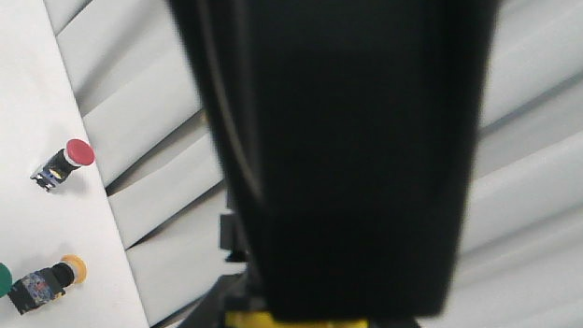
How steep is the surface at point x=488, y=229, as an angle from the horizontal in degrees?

89

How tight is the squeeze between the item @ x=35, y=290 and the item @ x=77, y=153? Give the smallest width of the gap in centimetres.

10.2

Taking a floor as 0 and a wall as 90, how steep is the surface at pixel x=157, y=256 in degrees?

85

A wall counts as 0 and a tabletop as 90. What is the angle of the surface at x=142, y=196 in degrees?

10

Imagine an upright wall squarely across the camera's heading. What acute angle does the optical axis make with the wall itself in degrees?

72

